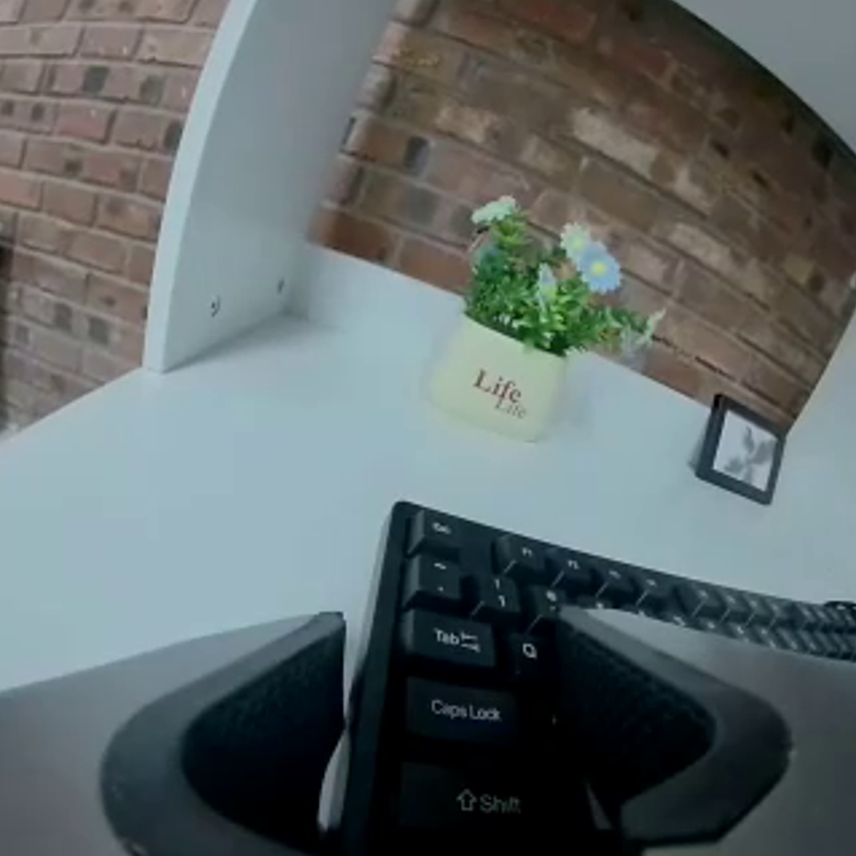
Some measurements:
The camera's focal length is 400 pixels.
the flower pot grip opening: 71 mm
longest side of the flower pot: 109 mm
